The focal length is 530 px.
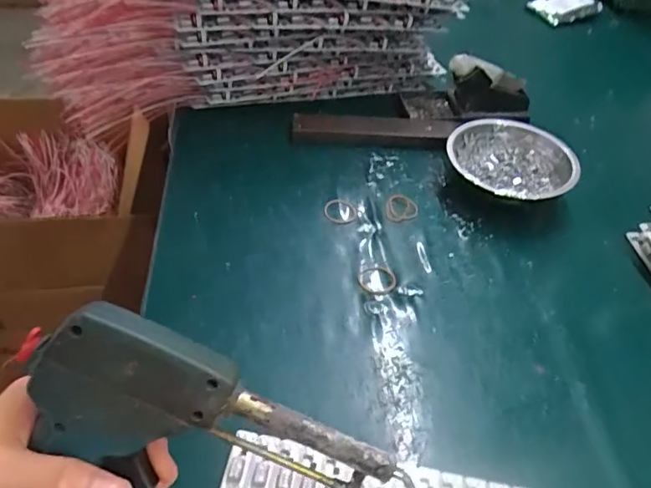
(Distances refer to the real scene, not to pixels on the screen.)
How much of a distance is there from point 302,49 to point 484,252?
29.4 centimetres

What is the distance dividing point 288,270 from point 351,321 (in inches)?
2.86

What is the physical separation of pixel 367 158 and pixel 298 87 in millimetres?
132

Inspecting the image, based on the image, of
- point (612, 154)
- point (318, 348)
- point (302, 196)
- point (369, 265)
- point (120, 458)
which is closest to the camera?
point (120, 458)

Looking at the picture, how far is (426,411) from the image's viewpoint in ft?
1.232

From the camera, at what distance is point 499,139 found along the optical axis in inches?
22.73

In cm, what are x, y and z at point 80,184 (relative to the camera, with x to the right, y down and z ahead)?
(-47.4, -11.6, 103.4)

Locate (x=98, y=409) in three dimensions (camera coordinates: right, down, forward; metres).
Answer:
(-0.102, 0.075, 0.240)

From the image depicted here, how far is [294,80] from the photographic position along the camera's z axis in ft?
2.025

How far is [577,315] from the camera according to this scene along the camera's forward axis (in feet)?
1.457

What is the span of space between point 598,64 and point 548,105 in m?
0.101

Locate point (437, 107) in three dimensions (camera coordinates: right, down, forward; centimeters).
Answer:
(13.5, -16.6, 64.7)

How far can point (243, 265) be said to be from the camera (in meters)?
0.465

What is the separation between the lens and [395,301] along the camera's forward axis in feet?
1.452

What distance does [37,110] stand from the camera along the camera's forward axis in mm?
925

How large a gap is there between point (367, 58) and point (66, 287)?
0.574 metres

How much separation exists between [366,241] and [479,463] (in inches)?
8.28

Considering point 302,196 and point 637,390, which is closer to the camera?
point 637,390

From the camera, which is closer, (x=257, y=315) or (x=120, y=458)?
(x=120, y=458)

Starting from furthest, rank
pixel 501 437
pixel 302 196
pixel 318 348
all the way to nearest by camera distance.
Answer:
pixel 302 196, pixel 318 348, pixel 501 437

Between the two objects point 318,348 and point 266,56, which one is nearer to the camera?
point 318,348

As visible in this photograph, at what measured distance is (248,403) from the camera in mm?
248

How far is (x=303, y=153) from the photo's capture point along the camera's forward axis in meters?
0.584
